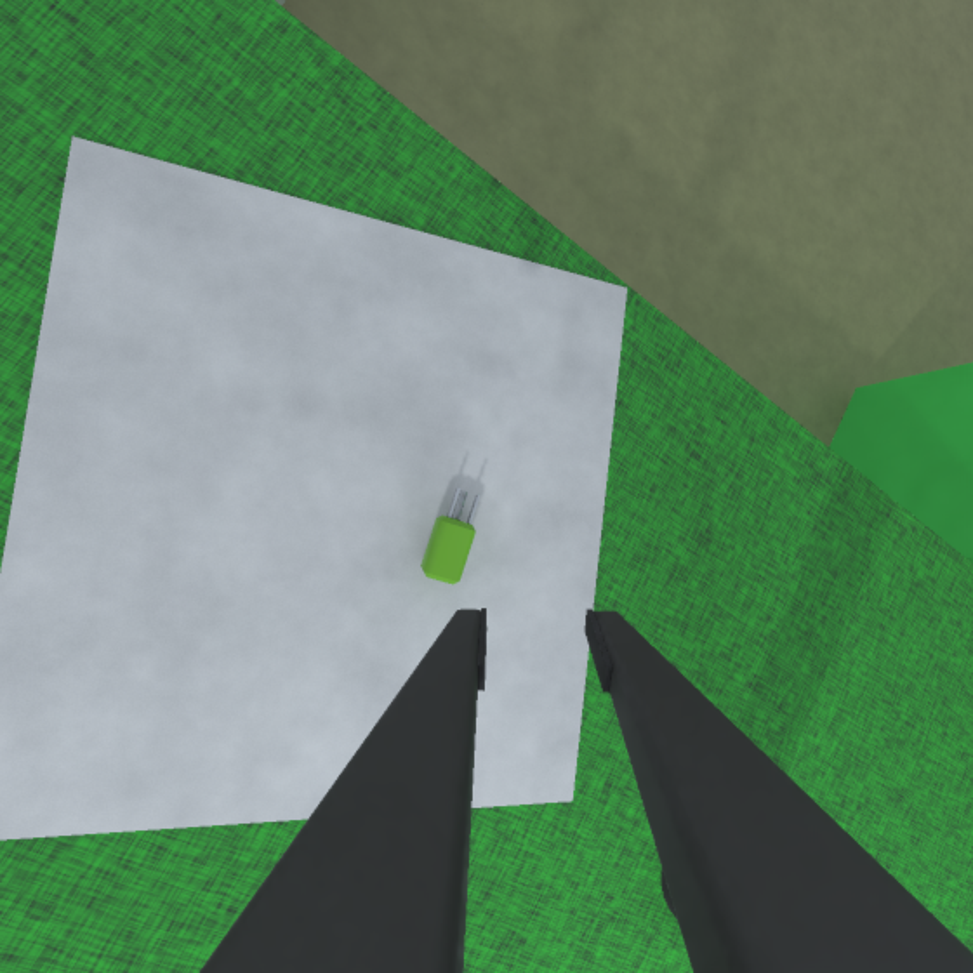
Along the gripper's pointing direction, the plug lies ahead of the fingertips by 120mm.
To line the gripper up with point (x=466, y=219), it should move 31mm to the left and 142mm up.
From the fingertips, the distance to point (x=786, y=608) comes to 324mm.
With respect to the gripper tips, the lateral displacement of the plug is 36mm to the left.
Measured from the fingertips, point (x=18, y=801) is 293mm away.
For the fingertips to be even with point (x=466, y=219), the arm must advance 221mm.
